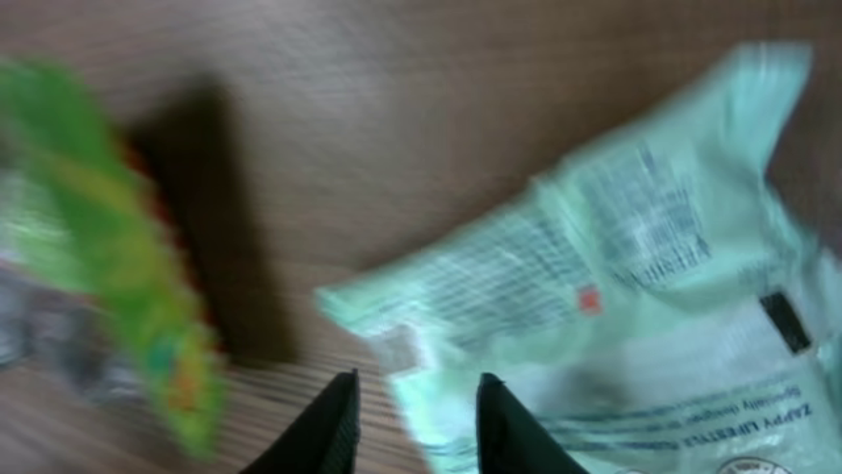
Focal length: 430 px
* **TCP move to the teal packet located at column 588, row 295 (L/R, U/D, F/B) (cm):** 5 right / 1 up / 2 forward
